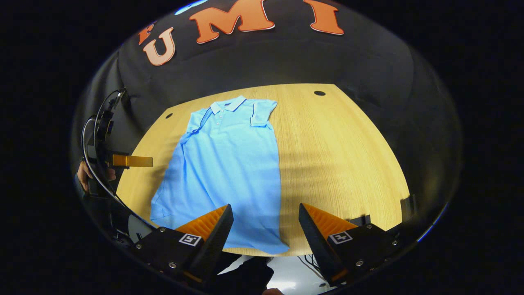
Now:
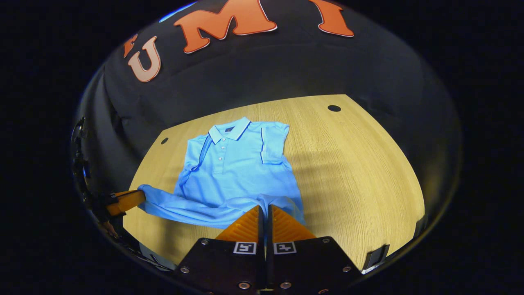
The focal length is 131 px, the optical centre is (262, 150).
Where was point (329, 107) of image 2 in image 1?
[315, 92]
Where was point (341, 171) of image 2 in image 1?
[315, 136]
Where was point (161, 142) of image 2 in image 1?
[165, 117]
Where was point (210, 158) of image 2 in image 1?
[209, 124]
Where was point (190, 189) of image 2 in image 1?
[189, 148]
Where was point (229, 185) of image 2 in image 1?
[222, 142]
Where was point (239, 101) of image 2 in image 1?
[238, 84]
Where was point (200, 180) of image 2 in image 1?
[198, 140]
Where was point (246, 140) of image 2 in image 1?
[240, 111]
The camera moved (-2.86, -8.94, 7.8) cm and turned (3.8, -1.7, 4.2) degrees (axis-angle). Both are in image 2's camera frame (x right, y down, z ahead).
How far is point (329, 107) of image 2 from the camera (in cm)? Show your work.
Same point in image 1: (315, 92)
Lens distortion: too large to triangulate
Depth ≈ 44.2 cm
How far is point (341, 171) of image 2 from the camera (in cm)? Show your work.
Same point in image 1: (315, 136)
Lens distortion: too large to triangulate
Depth ≈ 25.9 cm
